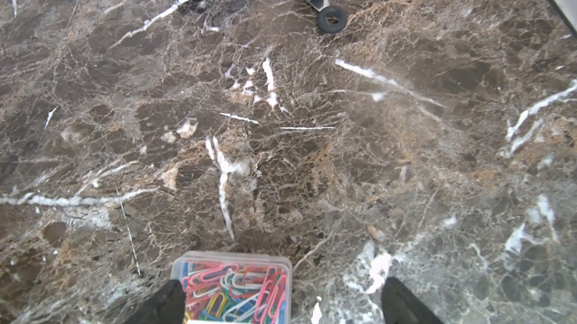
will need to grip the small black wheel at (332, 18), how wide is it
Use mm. 23 mm.
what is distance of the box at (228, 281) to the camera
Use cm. 14 cm.
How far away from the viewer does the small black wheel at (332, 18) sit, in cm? 19 cm.
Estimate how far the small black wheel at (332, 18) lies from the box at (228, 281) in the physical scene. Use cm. 19 cm.
